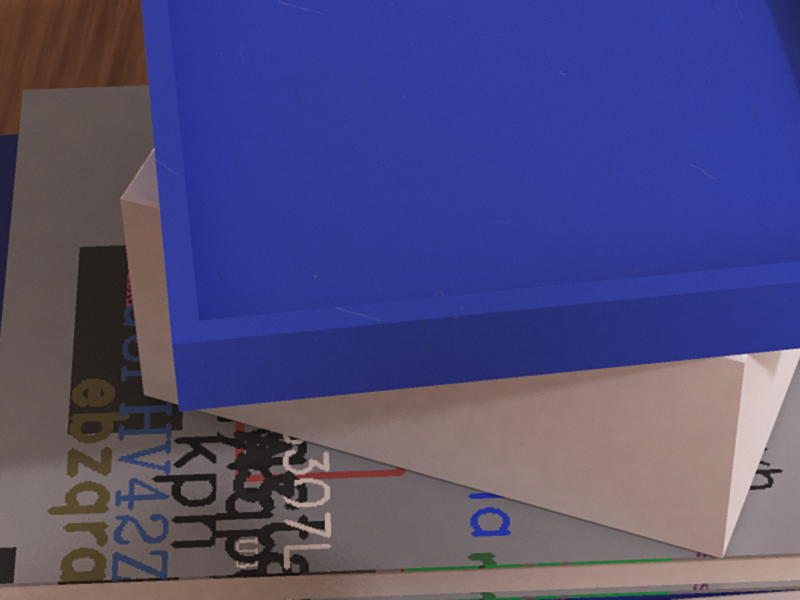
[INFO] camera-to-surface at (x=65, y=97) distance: 608 mm
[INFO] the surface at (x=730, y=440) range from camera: 487 mm
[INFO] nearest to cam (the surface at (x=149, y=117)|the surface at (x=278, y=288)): the surface at (x=278, y=288)
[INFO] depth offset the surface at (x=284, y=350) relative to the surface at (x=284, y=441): -77 mm
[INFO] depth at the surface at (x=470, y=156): 505 mm
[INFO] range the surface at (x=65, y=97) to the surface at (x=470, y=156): 138 mm
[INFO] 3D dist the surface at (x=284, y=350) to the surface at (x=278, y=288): 26 mm
